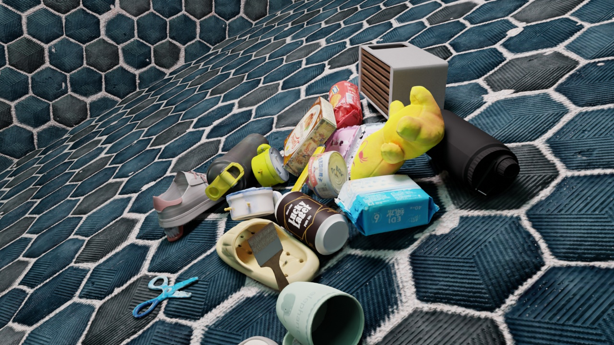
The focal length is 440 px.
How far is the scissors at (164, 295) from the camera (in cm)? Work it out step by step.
Opposite edges: (138, 304), (198, 279)
Physical size across the view ~ 12.0 cm
Size in the image = sqrt((198 - 138)**2 + (304 - 279)**2) = 65 px
Depth = focal length * physical size / size in the image = 440 * 12.0 / 65 = 81.2 cm
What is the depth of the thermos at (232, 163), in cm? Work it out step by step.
Opposite edges: (205, 189), (268, 142)
Physical size across the view ~ 17.9 cm
Size in the image = sqrt((268 - 205)**2 + (189 - 142)**2) = 79 px
Depth = focal length * physical size / size in the image = 440 * 17.9 / 79 = 99.7 cm
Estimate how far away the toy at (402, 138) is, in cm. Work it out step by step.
Opposite edges: (349, 178), (441, 112)
Physical size across the view ~ 19.4 cm
Size in the image = sqrt((441 - 349)**2 + (178 - 112)**2) = 113 px
Depth = focal length * physical size / size in the image = 440 * 19.4 / 113 = 75.5 cm
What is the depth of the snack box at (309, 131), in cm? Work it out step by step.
Opposite edges: (331, 106), (284, 167)
Physical size across the view ~ 17.3 cm
Size in the image = sqrt((331 - 284)**2 + (167 - 106)**2) = 77 px
Depth = focal length * physical size / size in the image = 440 * 17.3 / 77 = 98.9 cm
